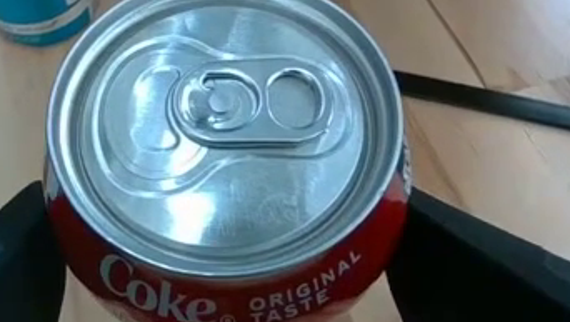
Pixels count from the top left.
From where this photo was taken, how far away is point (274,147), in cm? 8.2
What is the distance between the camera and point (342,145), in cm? 8.4
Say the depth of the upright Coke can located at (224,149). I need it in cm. 8.1
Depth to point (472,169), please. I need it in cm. 21.9
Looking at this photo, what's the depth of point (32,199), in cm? 8.9
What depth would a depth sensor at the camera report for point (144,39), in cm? 8.7
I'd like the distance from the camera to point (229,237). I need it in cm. 7.7
